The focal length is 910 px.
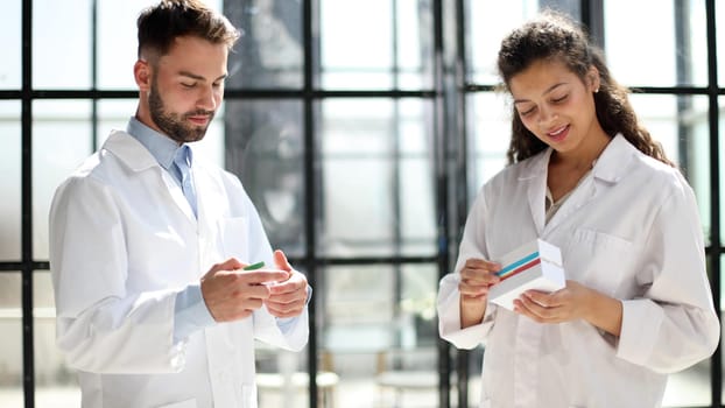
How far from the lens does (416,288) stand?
2646 mm

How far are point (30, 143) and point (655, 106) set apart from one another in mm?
1842

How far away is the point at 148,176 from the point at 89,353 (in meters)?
0.39

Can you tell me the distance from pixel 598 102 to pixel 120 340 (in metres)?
1.14

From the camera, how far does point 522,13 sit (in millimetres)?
2725

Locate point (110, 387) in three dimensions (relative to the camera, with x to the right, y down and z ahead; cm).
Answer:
(-48, 35, 174)

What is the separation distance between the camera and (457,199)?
2645 millimetres

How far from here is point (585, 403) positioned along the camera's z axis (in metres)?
1.83

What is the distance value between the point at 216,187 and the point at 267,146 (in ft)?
2.16

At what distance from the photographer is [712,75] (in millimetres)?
2752

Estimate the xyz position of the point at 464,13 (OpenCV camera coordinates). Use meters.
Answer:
(0.30, -0.56, 2.67)

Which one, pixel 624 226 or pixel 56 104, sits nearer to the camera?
pixel 624 226

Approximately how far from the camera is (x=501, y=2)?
2.71 metres

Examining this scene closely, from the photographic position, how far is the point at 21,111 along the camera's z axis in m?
2.56

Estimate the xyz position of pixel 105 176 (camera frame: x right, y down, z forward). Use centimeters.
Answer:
(-50, -5, 175)

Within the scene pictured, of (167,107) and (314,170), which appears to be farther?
(314,170)

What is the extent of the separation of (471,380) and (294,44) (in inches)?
43.6

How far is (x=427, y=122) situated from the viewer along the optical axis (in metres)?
2.65

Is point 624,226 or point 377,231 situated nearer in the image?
point 624,226

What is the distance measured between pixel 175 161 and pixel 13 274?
91cm

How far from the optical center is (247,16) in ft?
8.55
